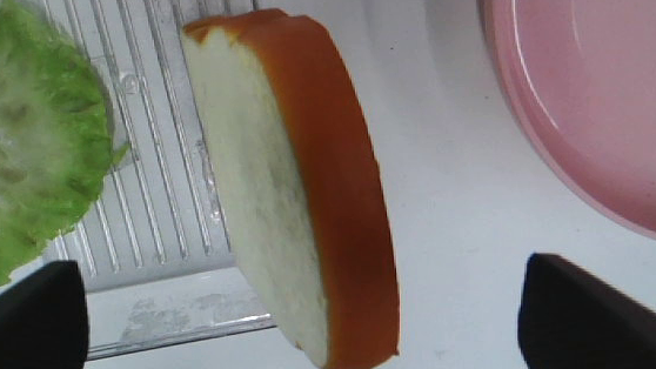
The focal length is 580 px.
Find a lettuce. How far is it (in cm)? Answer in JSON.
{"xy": [20, 151], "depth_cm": 24.7}
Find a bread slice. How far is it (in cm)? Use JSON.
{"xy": [289, 148], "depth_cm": 12.9}
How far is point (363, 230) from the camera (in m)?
0.13
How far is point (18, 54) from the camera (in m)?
0.24
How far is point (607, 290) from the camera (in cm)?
10.1
